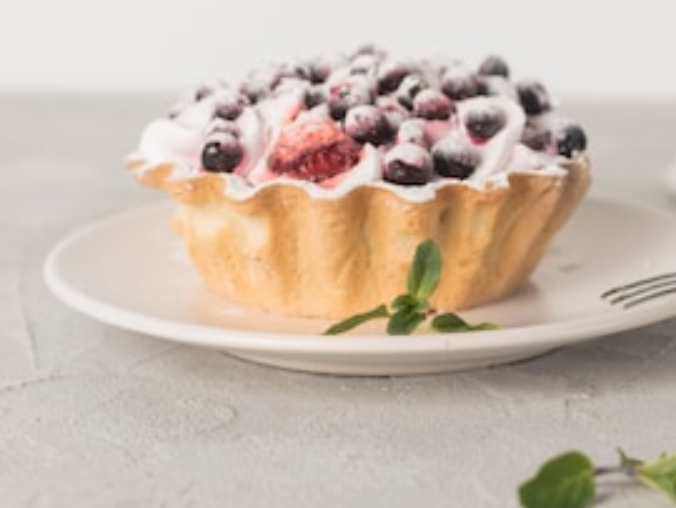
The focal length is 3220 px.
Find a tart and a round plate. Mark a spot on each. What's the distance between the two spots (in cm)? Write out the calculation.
Tart: at (364, 181), depth ≈ 80.8 cm
Round plate: at (527, 324), depth ≈ 82.7 cm
Offset in the image plane ≈ 5.7 cm
Depth offset = 82.7 − 80.8 = 1.9 cm
Distance = √(offset in the image plane² + depth offset²) = √(5.7² + 1.9²) = 6.0 cm
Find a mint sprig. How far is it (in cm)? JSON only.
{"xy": [584, 479], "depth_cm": 72.7}
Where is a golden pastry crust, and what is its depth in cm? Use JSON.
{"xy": [369, 238], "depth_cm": 81.5}
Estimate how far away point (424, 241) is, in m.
0.81
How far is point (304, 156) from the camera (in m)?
0.81
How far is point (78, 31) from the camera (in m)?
1.22
